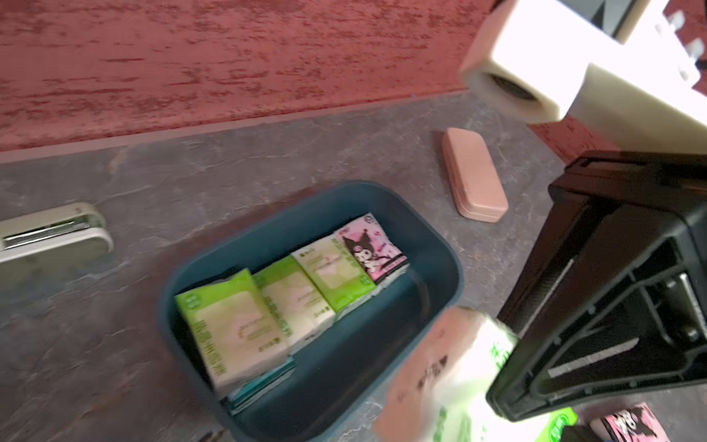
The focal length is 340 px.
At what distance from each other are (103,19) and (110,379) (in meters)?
0.312

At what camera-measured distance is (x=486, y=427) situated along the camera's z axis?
11.6 cm

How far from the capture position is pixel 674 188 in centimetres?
10.0

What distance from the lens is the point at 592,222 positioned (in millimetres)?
124

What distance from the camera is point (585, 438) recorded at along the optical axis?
0.074m

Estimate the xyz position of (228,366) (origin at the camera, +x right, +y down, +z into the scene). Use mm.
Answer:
(-82, 93, 238)

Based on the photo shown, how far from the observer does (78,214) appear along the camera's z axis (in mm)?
326

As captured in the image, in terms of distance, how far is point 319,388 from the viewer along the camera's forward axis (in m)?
0.295

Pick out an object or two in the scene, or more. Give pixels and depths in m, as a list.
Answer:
- storage box [334, 381]: 0.301 m

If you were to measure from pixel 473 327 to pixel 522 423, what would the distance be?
0.046m

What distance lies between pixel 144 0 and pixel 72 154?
0.163 meters

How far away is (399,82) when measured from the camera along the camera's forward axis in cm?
64.6

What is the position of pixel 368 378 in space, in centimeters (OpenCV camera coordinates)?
(1.4, 13.4, 30.3)

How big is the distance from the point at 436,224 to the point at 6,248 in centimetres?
41.0

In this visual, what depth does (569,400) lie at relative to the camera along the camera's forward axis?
0.115 metres

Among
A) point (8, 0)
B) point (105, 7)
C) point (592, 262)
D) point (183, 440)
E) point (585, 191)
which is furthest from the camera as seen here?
point (105, 7)

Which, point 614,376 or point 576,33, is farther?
point 614,376

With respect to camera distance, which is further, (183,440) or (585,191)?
(183,440)
